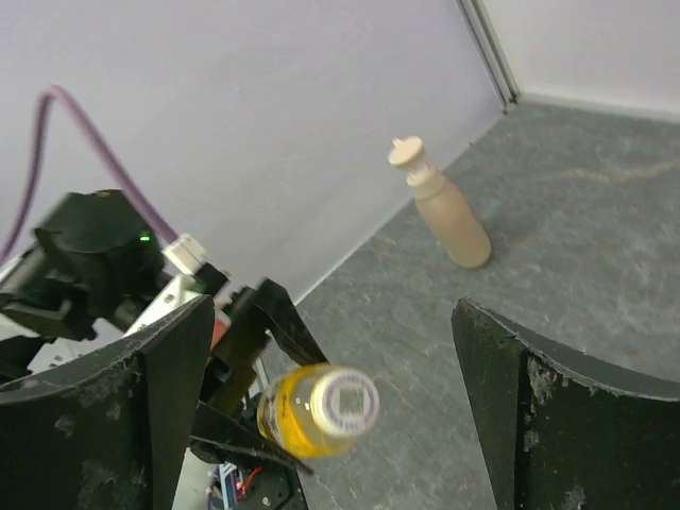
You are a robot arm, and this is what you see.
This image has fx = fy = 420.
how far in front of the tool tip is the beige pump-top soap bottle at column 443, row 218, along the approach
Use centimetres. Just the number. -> 30.5
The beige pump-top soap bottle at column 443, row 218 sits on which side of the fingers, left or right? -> right
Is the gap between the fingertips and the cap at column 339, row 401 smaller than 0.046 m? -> no
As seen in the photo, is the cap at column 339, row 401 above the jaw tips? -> no
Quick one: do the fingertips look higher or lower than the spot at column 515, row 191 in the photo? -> lower
